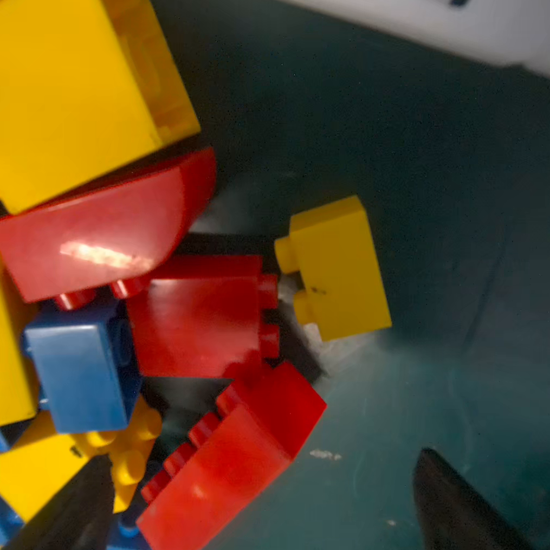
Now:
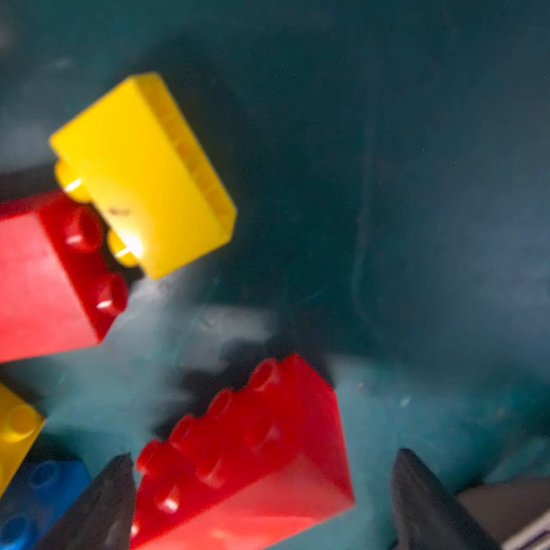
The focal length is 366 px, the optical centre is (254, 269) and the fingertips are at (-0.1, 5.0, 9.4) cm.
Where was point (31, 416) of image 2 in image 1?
[157, 419]
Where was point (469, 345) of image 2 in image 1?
[528, 433]
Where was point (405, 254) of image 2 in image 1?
[495, 356]
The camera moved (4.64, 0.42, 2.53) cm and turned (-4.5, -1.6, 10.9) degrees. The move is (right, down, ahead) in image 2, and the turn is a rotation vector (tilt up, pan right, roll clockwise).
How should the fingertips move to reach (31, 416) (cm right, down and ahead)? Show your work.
Match in image 1: (157, 419)
Lens distortion: small
With the camera's turn undone = (157, 419) rotated by (4.5, 1.6, -10.9) degrees = (197, 400)
Shift in x = 197 - 31 = 166 px
Pixels from centre = 197 - 254 = -57 px
Depth = (focal length * move right - pixels from centre * move ahead) / shift = (366 * 4.64 - (-57) * 2.53) / 166 = (1698.24 - (-144.21)) / 166 = 1842.45 / 166 = 11.1 cm
Right of the camera: about -6.8 cm
Down from the camera: about 4.2 cm
Offset = (right, down, depth) - fingertips = (-6.8, 4.2, 11.1) - (-0.1, 5.0, 9.4) = (-6.7, -0.8, 1.7) cm
Is that point where the fingertips would close? no
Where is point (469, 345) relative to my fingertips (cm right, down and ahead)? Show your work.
Match in image 1: (528, 433)
Lens distortion: small
With the camera's turn undone = (528, 433) rotated by (4.5, 1.6, -10.9) degrees = (560, 348)
Shift in x = 560 - 469 = 91 px
Pixels from centre = 560 - 254 = 306 px
Depth = (focal length * move right - pixels from centre * move ahead) / shift = (366 * 4.64 - 306 * 2.53) / 91 = (1698.24 - 774.18) / 91 = 924.06 / 91 = 10.2 cm
Right of the camera = (x - centre x) * depth / focal length = (469 - 254) * 10.2 / 366 = 6.0 cm
Down from the camera = (y - centre y) * depth / focal length = (345 - 269) * 10.2 / 366 = 2.1 cm
Offset = (right, down, depth) - fingertips = (6.0, 2.1, 10.2) - (-0.1, 5.0, 9.4) = (6.1, -2.9, 0.8) cm
Is that point where the fingertips would close? no
